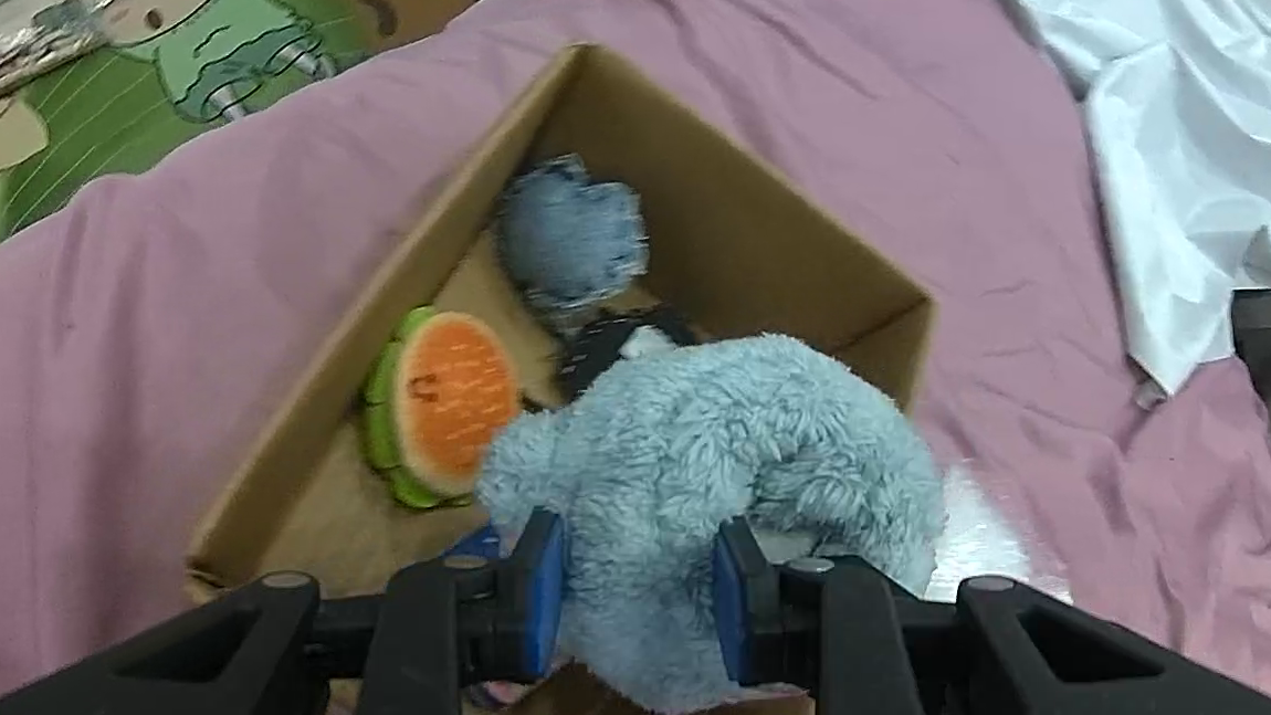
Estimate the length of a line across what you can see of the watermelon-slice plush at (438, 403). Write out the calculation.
Real size: about 6.4 cm
Edge pixels: (387, 487), (487, 324)
Size in the image = sqrt((487 - 387)^2 + (487 - 324)^2) = 191 px
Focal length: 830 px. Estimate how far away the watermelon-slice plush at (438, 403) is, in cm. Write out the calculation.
Depth = focal length * real size / size in the image = 830 * 6.4 / 191 = 27.8 cm
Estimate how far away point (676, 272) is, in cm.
32.8
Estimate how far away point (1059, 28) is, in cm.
59.0
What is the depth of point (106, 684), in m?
0.06
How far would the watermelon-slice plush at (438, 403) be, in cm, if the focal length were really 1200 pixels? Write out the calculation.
Depth = focal length * real size / size in the image = 1200 * 6.4 / 191 = 40.2 cm
